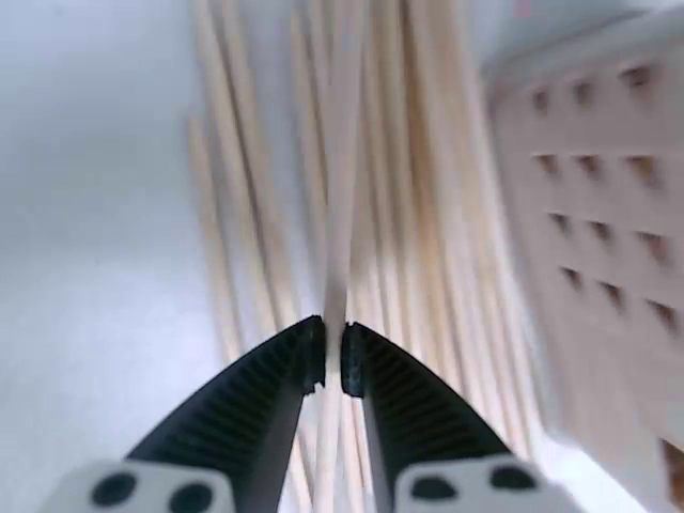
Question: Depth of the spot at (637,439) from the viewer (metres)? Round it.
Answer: 0.13 m.

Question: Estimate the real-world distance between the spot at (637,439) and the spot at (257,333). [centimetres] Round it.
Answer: 11 cm.

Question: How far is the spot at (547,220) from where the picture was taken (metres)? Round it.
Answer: 0.13 m.

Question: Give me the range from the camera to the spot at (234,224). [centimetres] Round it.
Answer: 14 cm.

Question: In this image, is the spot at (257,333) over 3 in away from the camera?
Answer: Yes.

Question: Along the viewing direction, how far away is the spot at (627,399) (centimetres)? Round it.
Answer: 13 cm.

